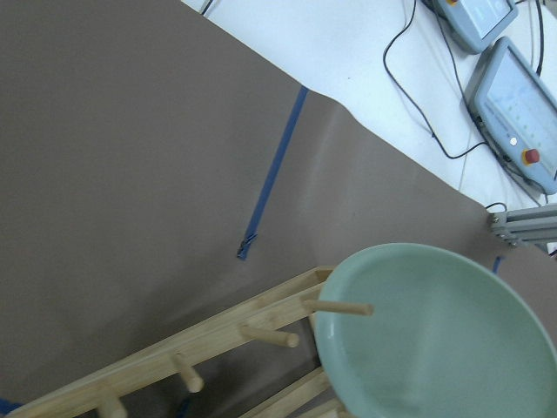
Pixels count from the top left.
(1) Depth of the spot at pixel <554, 96> from the viewer?
Solution: 38.0 inches
(2) Depth of the spot at pixel <76, 377> from the viewer?
Solution: 13.3 inches
(3) Depth of the spot at pixel <63, 74> from the viewer?
Solution: 14.3 inches
(4) Depth of the spot at pixel <393, 94> from the viewer?
Solution: 27.9 inches
(5) Depth of the spot at pixel <231, 28> from the viewer?
Solution: 22.3 inches
(6) Depth of the spot at pixel <481, 21> from the viewer?
Solution: 31.9 inches
(7) what depth is the spot at pixel <461, 29> at
Solution: 30.4 inches
